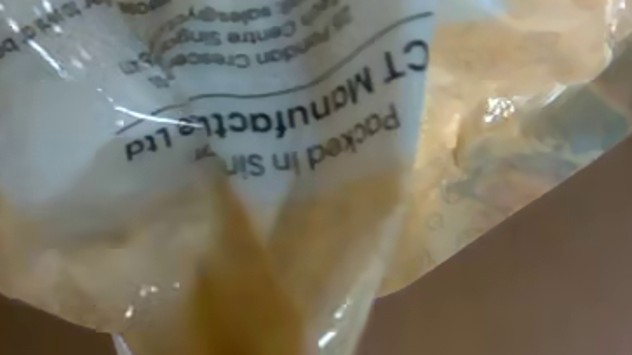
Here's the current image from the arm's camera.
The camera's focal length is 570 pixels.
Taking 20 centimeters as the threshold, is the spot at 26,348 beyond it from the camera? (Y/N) Y
